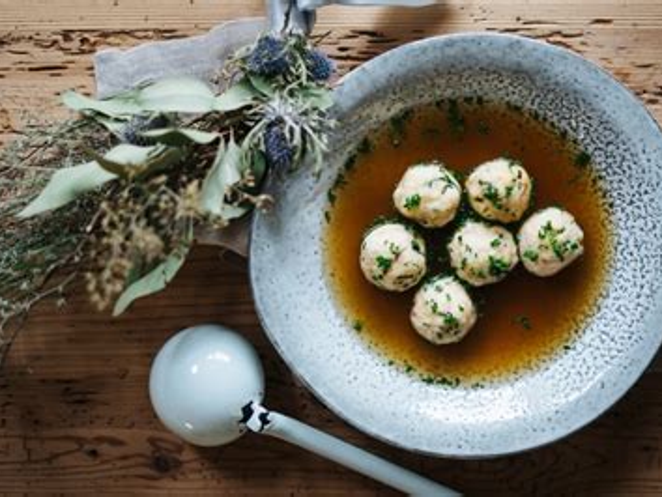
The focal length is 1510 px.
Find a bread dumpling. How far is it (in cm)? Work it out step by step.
Location: (429, 195)
Edges: (397, 185), (459, 204)
Size in the image = sqrt((459 - 397)^2 + (204 - 185)^2) = 65 px
Actual size: about 3.8 cm
Distance from the camera = focal length * actual size / size in the image = 1510 * 3.8 / 65 = 88.3 cm
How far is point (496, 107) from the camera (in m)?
0.912
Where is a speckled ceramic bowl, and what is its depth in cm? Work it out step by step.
Location: (565, 370)
Edges: (326, 400), (640, 105)
Size in the image = sqrt((640 - 326)^2 + (400 - 105)^2) = 431 px
Actual size: about 25.6 cm
Distance from the camera = focal length * actual size / size in the image = 1510 * 25.6 / 431 = 89.7 cm
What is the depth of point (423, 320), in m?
0.899
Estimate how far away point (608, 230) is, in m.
0.907
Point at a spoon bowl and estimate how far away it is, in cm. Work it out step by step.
Location: (206, 383)
Edges: (193, 443), (217, 326)
Size in the image = sqrt((217 - 193)^2 + (443 - 326)^2) = 119 px
Actual size: about 7.1 cm
Distance from the camera = focal length * actual size / size in the image = 1510 * 7.1 / 119 = 90.1 cm
